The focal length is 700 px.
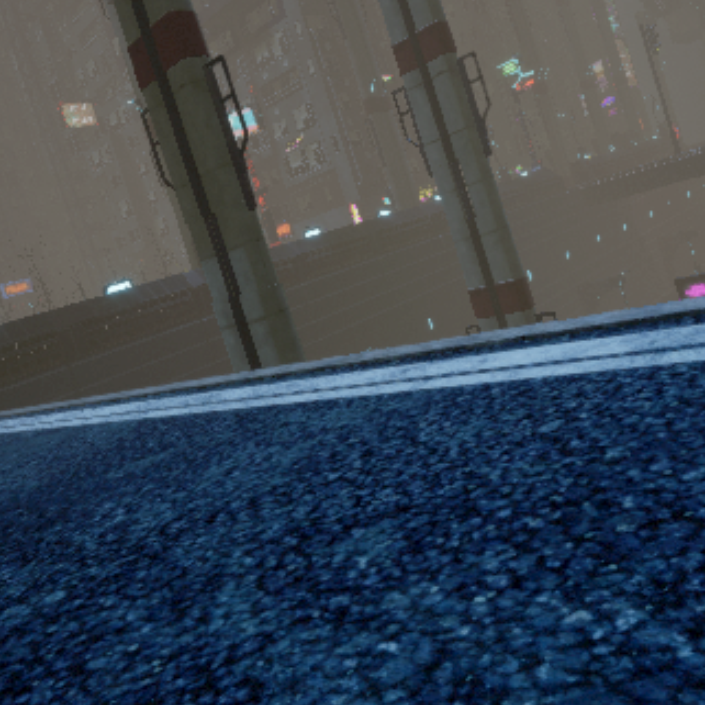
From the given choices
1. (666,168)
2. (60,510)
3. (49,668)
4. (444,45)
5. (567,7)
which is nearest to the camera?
(49,668)

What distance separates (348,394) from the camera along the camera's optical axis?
438 cm

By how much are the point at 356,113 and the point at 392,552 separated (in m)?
54.6

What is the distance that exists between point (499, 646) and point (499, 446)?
3.85 feet

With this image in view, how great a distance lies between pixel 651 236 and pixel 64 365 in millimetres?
55966

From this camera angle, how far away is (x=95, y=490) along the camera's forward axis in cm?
400

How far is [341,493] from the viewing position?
8.80 feet

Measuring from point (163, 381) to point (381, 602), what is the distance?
28033 mm

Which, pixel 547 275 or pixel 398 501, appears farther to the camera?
pixel 547 275

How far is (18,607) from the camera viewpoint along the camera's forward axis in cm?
261

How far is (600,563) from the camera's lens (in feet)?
5.46

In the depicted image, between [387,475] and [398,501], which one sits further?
[387,475]

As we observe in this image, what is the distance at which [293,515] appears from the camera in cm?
262

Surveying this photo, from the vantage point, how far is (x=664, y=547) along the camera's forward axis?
5.39ft

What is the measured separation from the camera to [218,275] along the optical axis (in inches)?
666

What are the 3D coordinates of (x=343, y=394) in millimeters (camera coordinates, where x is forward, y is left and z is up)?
(4420, 55, -234)

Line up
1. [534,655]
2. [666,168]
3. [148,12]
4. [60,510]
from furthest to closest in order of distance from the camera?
[666,168]
[148,12]
[60,510]
[534,655]

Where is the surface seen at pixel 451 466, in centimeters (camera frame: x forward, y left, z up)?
(258, -35, -39)

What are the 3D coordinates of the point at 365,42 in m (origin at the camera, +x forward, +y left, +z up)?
(46.41, -0.89, 21.53)

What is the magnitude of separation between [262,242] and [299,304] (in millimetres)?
18079

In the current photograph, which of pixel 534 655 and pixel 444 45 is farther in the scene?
pixel 444 45

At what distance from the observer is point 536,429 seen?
8.76 feet

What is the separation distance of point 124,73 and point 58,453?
70.8 m
